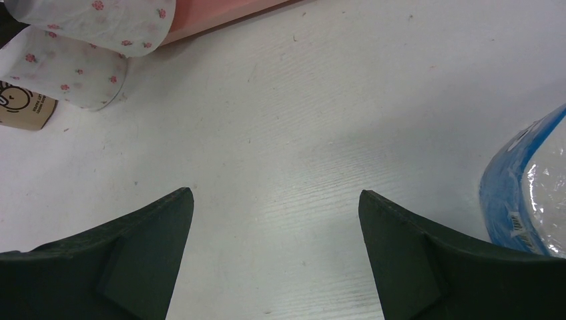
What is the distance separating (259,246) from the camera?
0.278 metres

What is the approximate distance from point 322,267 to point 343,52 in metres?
0.200

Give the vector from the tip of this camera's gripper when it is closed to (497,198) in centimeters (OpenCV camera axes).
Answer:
(12.0, 0.3, 0.6)

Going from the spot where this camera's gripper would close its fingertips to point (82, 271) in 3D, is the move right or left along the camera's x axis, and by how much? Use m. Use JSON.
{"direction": "left", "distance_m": 0.042}

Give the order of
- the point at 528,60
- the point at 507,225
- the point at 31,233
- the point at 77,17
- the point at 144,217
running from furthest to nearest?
the point at 31,233, the point at 77,17, the point at 528,60, the point at 507,225, the point at 144,217

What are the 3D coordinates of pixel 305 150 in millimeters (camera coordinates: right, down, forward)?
(23, -9, 276)

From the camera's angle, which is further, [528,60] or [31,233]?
[31,233]

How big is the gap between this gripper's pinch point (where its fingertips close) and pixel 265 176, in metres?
0.139

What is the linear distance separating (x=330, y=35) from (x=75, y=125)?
39.6 centimetres

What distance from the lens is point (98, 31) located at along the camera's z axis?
285 mm

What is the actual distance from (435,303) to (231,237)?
0.777 ft

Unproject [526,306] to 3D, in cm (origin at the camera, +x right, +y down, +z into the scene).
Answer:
(4.6, 2.7, 5.3)

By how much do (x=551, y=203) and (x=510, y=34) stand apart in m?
0.170

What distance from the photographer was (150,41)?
32.7cm

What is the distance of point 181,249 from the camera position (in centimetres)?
13.2

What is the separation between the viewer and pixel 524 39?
21.9 centimetres

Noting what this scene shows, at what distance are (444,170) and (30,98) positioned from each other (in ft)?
1.813

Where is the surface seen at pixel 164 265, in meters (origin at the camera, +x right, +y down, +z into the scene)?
(-0.045, 0.042, 0.113)

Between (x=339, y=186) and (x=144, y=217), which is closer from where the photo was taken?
(x=144, y=217)

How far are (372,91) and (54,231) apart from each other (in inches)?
18.28

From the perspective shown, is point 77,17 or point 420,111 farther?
point 77,17

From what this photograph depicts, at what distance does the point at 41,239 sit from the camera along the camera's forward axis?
1.375 ft

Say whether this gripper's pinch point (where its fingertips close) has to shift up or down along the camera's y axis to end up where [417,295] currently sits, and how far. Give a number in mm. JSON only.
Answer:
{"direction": "down", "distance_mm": 23}

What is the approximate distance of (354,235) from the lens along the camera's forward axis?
0.244m

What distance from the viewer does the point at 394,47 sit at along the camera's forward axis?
258mm

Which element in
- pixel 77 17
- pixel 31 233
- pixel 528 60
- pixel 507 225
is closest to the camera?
pixel 507 225

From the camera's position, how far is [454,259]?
6.9cm
